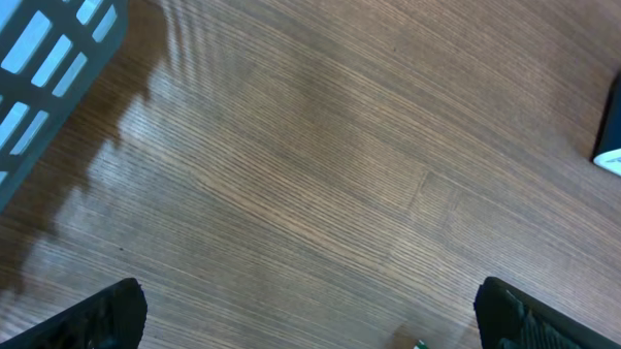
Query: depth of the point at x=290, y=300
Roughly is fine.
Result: 25 centimetres.
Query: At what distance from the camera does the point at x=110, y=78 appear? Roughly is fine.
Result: 23 centimetres.
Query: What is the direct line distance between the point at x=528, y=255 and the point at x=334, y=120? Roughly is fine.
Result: 21 centimetres.
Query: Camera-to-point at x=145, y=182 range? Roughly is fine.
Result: 23 centimetres.
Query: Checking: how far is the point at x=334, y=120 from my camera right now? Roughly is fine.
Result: 26 centimetres.
